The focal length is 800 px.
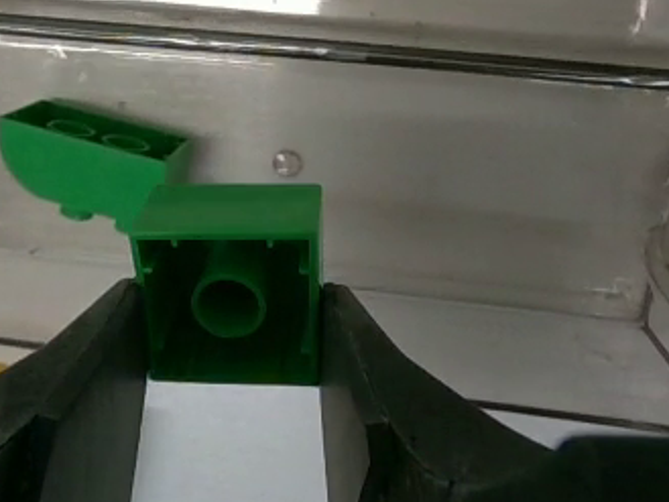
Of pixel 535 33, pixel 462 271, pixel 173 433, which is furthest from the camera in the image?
pixel 173 433

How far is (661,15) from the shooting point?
21.8 cm

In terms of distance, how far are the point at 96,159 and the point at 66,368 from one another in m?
0.12

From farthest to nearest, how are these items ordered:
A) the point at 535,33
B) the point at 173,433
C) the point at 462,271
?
1. the point at 173,433
2. the point at 462,271
3. the point at 535,33

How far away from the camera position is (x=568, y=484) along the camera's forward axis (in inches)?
1.47

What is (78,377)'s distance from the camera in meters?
0.10

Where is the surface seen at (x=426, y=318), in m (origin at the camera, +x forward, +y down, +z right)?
(0.250, 0.020, 0.028)

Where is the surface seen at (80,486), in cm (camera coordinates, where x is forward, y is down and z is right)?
(9.4, 2.8, -3.0)

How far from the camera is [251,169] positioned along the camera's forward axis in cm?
23.7

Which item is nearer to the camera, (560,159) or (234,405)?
(560,159)

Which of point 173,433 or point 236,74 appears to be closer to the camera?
point 236,74

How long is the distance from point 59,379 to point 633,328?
196 mm

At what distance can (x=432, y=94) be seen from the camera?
22.8 centimetres

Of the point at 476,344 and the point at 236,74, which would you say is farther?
the point at 476,344

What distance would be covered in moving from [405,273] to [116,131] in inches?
3.78

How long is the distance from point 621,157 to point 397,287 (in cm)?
7.4

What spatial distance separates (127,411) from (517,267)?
14.8 cm

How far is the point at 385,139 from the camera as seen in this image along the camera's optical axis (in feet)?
0.76

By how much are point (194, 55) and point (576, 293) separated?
133 mm

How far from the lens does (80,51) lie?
228 millimetres

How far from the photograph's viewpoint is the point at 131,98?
0.23 metres

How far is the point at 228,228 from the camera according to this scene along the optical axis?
128 millimetres

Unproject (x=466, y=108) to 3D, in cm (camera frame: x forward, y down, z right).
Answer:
(22.9, -4.1, 3.7)
